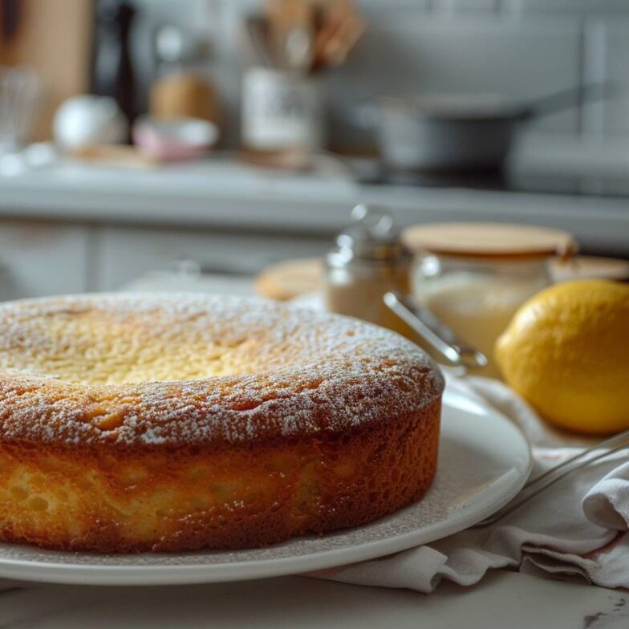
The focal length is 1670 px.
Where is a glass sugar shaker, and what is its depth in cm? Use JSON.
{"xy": [367, 269], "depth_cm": 93.5}
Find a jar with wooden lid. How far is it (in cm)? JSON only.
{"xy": [480, 273], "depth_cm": 92.5}
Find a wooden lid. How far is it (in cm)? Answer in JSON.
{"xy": [488, 241], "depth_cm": 95.9}
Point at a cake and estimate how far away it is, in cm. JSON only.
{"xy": [146, 420], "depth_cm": 68.2}
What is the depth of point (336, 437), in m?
0.70
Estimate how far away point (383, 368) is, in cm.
73.3
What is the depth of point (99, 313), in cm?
84.2
